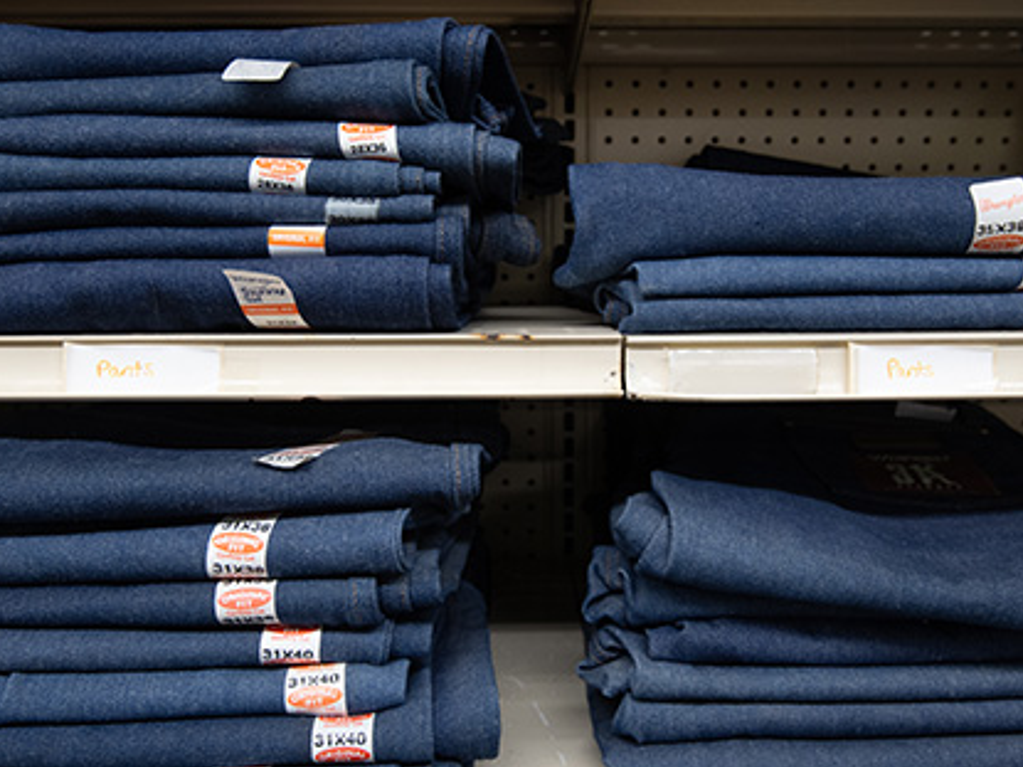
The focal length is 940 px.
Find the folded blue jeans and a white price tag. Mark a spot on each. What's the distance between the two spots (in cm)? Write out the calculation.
Folded blue jeans: at (846, 218), depth: about 55.8 cm
White price tag: at (141, 371), depth: about 53.9 cm
Gap in the image plane: about 42.3 cm
Depth gap = 55.8 - 53.9 = 1.9 cm
Total distance = sqrt(gap in the image plane^2 + depth gap^2) = sqrt(42.3^2 + 1.9^2) = 42.3 cm
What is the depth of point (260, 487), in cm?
55.1
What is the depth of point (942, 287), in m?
0.567
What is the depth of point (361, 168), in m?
0.547
